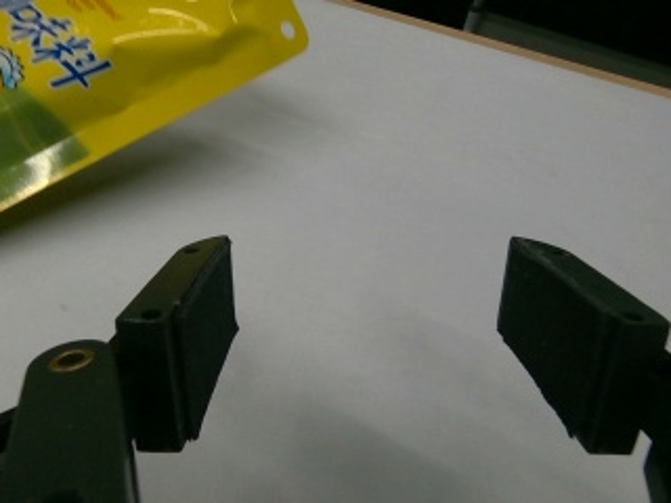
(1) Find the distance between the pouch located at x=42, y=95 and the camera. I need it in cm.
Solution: About 14.5 cm.
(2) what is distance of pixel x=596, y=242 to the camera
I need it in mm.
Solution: About 195 mm.
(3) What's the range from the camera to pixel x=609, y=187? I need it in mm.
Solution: About 229 mm.
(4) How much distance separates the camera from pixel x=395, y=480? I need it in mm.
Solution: About 113 mm.
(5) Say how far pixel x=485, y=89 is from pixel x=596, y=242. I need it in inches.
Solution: About 5.6 in.
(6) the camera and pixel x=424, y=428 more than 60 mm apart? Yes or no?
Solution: Yes.
